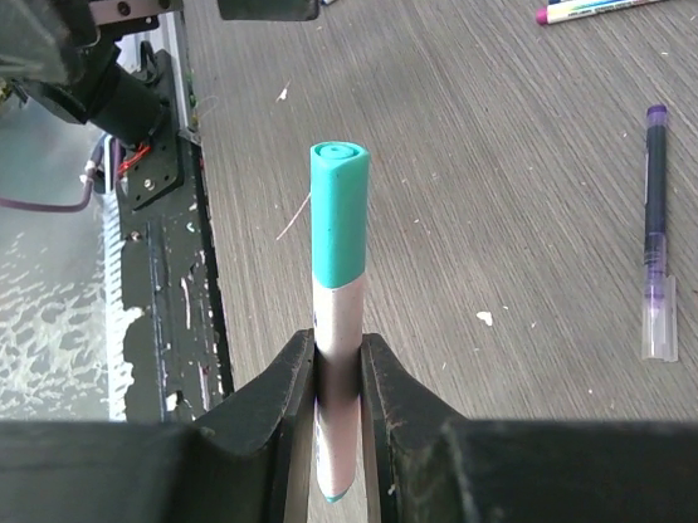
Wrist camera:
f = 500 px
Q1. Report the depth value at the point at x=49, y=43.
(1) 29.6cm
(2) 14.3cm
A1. 2

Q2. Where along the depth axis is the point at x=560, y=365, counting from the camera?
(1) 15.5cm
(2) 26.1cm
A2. 2

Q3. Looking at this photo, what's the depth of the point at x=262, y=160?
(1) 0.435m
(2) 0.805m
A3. 1

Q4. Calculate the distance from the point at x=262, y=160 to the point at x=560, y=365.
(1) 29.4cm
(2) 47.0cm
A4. 1

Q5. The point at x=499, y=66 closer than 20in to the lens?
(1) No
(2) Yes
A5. 2

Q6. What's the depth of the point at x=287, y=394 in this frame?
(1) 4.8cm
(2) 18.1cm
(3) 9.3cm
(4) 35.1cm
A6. 3

